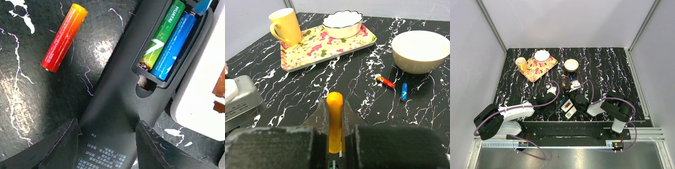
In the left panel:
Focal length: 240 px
Q: Before I do anything, I need to know how wide the red-orange battery seen at (64, 37) is. Measure in millimetres.
A: 11 mm
Q: Tell me the distance from the viewpoint to the blue battery seen at (174, 48).
A. 99 mm
B. 144 mm
C. 47 mm
D. 68 mm
A: B
Q: Tell me the distance from the camera to the green battery seen at (161, 35).
A. 141 mm
B. 298 mm
C. 67 mm
A: A
Q: Depth reading at the black remote seen at (114, 129)?
A. 150 mm
B. 97 mm
A: A
